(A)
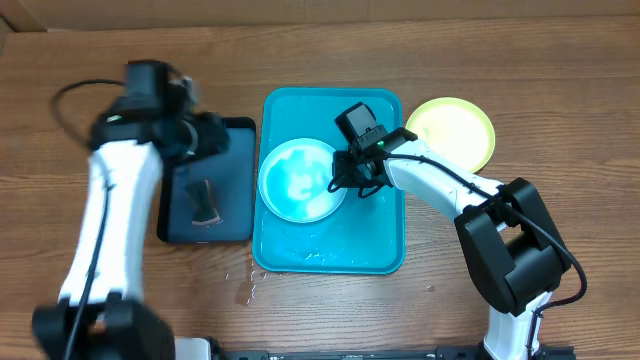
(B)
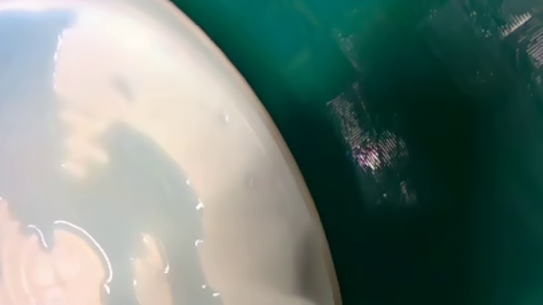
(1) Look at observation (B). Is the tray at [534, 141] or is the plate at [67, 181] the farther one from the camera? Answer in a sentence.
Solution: The plate is further.
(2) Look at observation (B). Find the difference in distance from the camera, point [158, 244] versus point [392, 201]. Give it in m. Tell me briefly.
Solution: Just about 0.023 m.
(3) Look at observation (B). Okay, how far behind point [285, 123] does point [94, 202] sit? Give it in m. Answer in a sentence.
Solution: It's 0.022 m farther away.
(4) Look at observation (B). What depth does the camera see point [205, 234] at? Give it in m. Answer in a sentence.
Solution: The depth is 0.114 m.
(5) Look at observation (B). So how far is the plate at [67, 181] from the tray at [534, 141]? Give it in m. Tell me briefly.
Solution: Approximately 0.123 m.
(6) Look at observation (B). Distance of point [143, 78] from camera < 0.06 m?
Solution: nope
